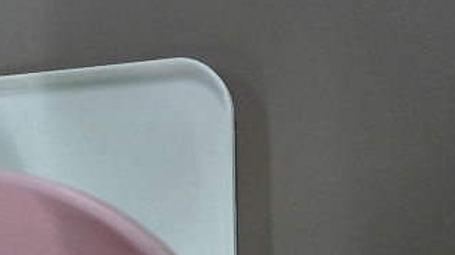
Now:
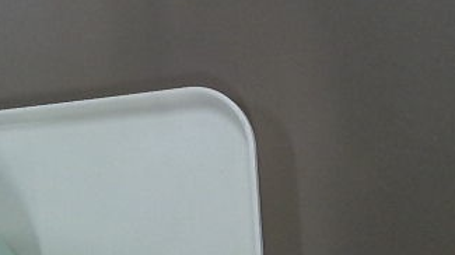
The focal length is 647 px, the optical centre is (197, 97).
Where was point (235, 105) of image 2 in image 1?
[217, 76]
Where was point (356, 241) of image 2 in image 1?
[320, 202]
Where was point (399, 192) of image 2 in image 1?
[361, 158]
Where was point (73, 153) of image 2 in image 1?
[67, 118]
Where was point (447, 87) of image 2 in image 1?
[408, 63]
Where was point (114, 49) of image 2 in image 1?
[110, 23]
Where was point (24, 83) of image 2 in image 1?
[26, 52]
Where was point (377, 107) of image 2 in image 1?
[345, 79]
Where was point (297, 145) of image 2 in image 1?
[272, 113]
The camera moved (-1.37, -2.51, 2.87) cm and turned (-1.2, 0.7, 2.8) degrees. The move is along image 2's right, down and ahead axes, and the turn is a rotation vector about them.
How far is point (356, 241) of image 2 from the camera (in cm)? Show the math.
Same point in image 1: (320, 202)
Lens distortion: small
Without the rotation = (320, 202) rotated by (1.2, -0.7, -2.8) degrees = (316, 182)
Disparity in y = 182 - 241 = -59 px
Pixels from centre = 182 - 97 = 85 px
Depth = (focal length * move down - pixels from centre * move ahead) / disparity = (647 * (-2.51) - 85 * 2.87) / (-59) = (-1623.97 - 243.95) / (-59) = -1867.92 / (-59) = 31.7 cm
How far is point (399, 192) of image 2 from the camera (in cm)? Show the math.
Same point in image 1: (361, 158)
Lens distortion: small
Without the rotation = (361, 158) rotated by (1.2, -0.7, -2.8) degrees = (355, 136)
Disparity in y = 136 - 192 = -56 px
Pixels from centre = 136 - 97 = 39 px
Depth = (focal length * move down - pixels from centre * move ahead) / disparity = (647 * (-2.51) - 39 * 2.87) / (-56) = (-1623.97 - 111.93) / (-56) = -1735.9 / (-56) = 31.0 cm
